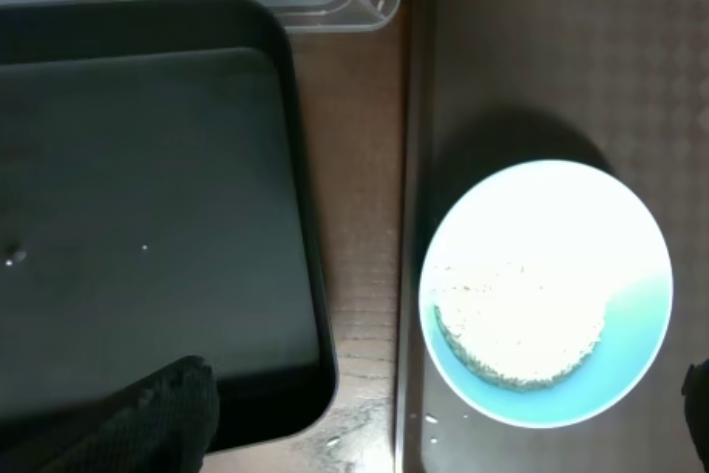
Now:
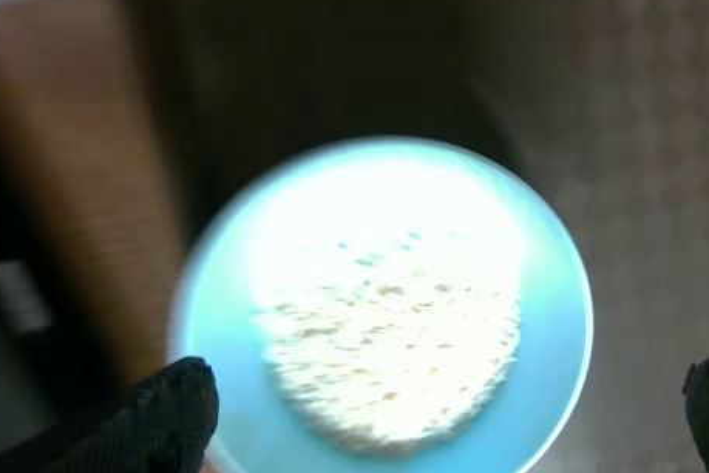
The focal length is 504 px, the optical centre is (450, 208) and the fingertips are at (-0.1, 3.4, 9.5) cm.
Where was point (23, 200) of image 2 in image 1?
[304, 158]
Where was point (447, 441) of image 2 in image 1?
[547, 385]
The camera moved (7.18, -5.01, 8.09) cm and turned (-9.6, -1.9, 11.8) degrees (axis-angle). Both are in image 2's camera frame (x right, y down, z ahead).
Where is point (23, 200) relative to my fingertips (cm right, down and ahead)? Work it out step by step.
In image 1: (304, 158)
Lens distortion: small
With the camera's turn undone = (304, 158) rotated by (9.6, 1.9, -11.8) degrees = (302, 102)
Parallax in x = 302 - 23 = 279 px
Pixels from centre = 302 - 450 = -148 px
Depth = (focal length · move right - pixels from centre · move ahead) / parallax = (504 · 7.18 - (-148) · 8.09) / 279 = (3618.72 - (-1197.32)) / 279 = 4816.04 / 279 = 17.3 cm
Right of the camera ≈ -14.9 cm
Down from the camera ≈ -0.3 cm
From the fingertips = (right, down, depth) - fingertips = (-14.9, -0.3, 17.3) - (-0.1, 3.4, 9.5) = (-14.8, -3.7, 7.8) cm
Would closing now pinch that exact spot? no
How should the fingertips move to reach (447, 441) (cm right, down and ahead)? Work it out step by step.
In image 1: (547, 385)
Lens distortion: small
With the camera's turn undone = (547, 385) rotated by (9.6, 1.9, -11.8) degrees = (585, 272)
Parallax in y = 272 - 441 = -169 px
Pixels from centre = 272 - 208 = 64 px
Depth = (focal length · move down - pixels from centre · move ahead) / parallax = (504 · (-5.01) - 64 · 8.09) / (-169) = (-2525.04 - 517.76) / (-169) = -3042.8 / (-169) = 18.0 cm
Right of the camera = (x - centre x) · depth / focal length = (447 - 450) · 18.0 / 504 = -0.1 cm
Down from the camera = (y - centre y) · depth / focal length = (441 - 208) · 18.0 / 504 = 8.3 cm
From the fingertips = (right, down, depth) - fingertips = (-0.1, 8.3, 18.0) - (-0.1, 3.4, 9.5) = (0.0, 4.9, 8.5) cm
Would closing now pinch that exact spot? no
